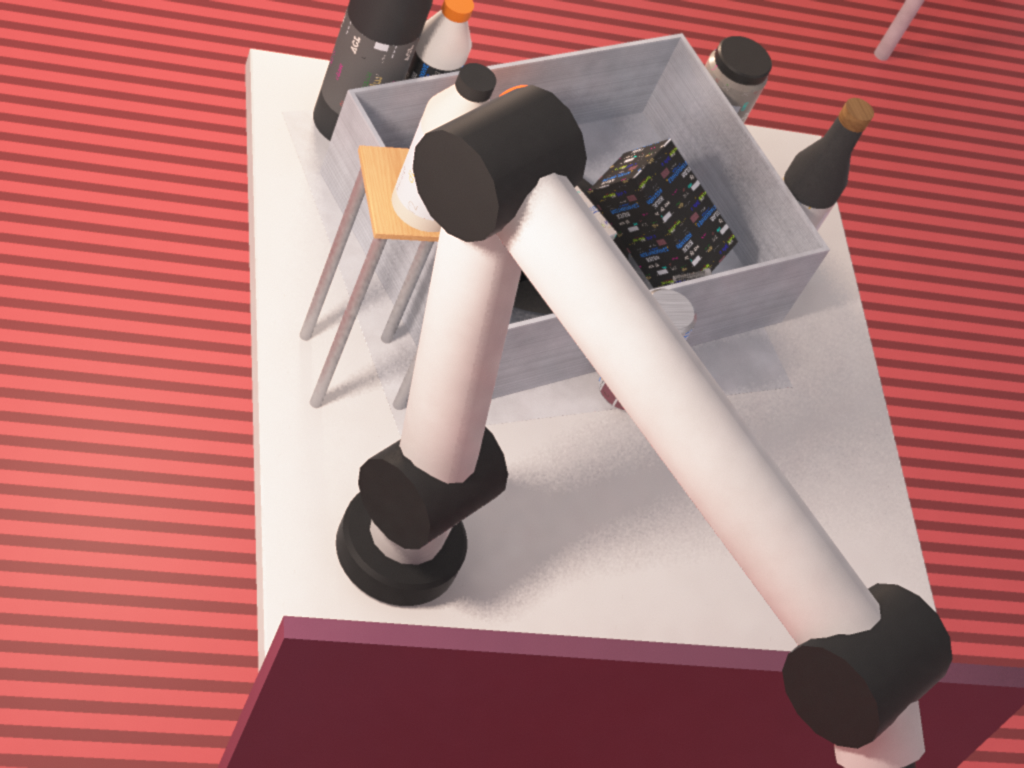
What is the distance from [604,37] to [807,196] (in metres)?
1.560

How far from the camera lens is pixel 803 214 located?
2.042 meters

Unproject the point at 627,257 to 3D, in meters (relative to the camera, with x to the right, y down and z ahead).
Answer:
(0.117, -0.128, 2.072)

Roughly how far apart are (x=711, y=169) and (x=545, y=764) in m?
0.680

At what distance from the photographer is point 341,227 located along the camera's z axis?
5.865 ft

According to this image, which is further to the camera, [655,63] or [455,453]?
[655,63]

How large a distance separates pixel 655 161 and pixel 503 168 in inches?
23.79

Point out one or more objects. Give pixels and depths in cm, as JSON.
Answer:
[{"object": "box", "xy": [662, 214], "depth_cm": 200.1}]

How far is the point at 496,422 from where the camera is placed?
192.4cm

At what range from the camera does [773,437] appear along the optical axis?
2.019 m

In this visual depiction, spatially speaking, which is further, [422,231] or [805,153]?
[805,153]

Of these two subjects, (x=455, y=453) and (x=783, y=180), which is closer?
(x=455, y=453)

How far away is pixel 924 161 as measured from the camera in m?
3.613

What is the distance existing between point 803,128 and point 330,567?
2005 millimetres

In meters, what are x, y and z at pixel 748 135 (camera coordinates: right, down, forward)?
(0.242, -0.254, 2.087)

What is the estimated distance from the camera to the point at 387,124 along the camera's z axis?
79.59 inches

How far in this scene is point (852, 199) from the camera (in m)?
3.496

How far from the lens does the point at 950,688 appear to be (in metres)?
1.770
